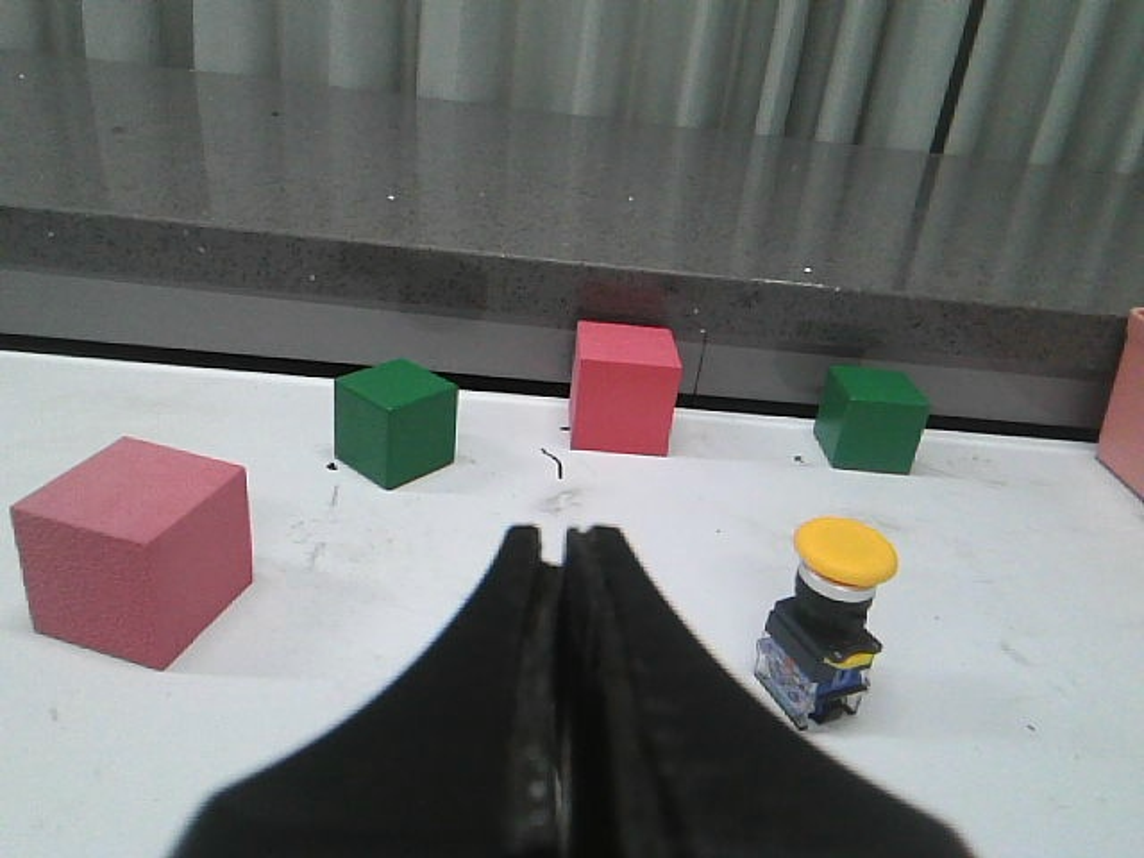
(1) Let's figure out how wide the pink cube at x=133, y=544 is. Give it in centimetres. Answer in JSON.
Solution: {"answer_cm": 9.3}
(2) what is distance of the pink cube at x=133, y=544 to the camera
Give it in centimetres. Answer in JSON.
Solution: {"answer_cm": 31.4}
